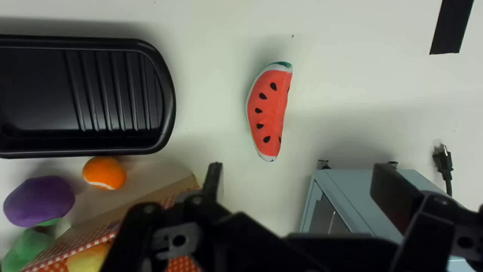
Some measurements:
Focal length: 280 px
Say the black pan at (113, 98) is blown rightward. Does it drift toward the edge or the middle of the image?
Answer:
the middle
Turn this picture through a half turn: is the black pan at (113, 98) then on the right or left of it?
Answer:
right
